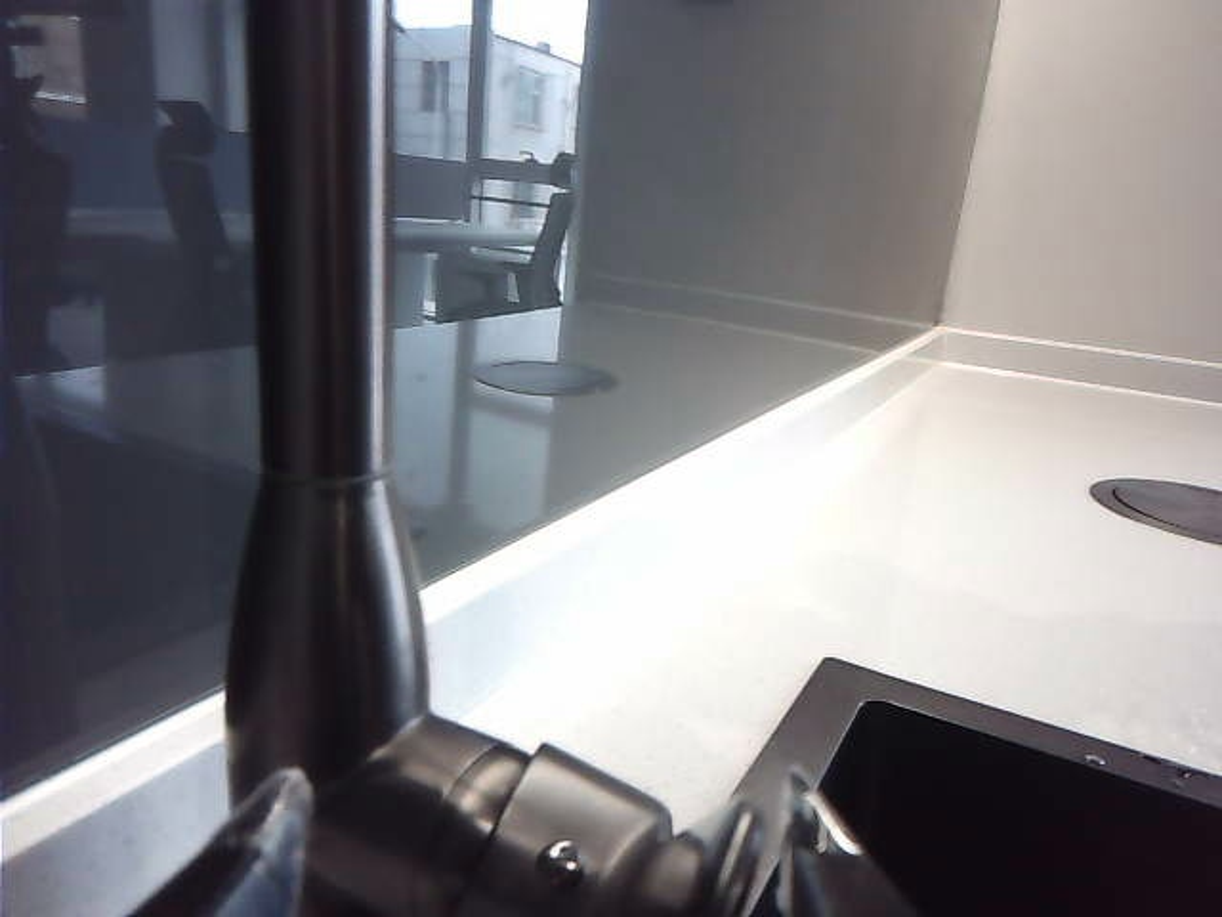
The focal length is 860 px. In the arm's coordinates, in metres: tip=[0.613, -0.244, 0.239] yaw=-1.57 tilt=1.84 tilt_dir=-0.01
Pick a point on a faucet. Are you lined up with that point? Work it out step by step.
Faucet: pixel (323, 478)
Going straight down, the gripper lands: below the image
Error right in the image ≈ -0.047 m
Error up in the image ≈ 0.071 m
Image right, in the arm's axes = (cos(yaw), sin(yaw)) = (cos(-1.57), sin(-1.57)) = (0.001, -1.000)
Image up, in the arm's axes = (-sin(yaw), cos(yaw)) = (1.000, 0.001)
Move = error right · image right + error up · image up = -0.047 · (0.001, -1.000) + 0.071 · (1.000, 0.001) = (0.071, 0.047) m
New position = tip + move = (0.613, -0.244) + (0.071, 0.047) = (0.684, -0.197) m
Length of the move = √(0.071² + 0.047²) = 0.085 m
Lined up (within 0.02 m)? 0.085 ≥ 0.02, so no
